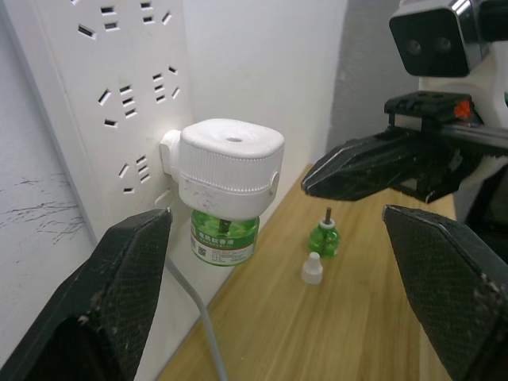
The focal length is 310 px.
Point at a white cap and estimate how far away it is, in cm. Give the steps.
Location: (312, 271)
Edges: (302, 268), (322, 268)
Span in the image = 322 - 302 = 20 px
Real span ≈ 2.7 cm
Depth = focal length × real span / span in the image = 310 × 2.7 / 20 = 41.9 cm
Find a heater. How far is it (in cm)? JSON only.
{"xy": [230, 163], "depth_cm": 15.6}
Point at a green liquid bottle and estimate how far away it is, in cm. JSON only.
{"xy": [224, 233], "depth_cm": 18.6}
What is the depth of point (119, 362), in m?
0.064
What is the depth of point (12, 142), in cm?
13.9
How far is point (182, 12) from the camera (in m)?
0.191
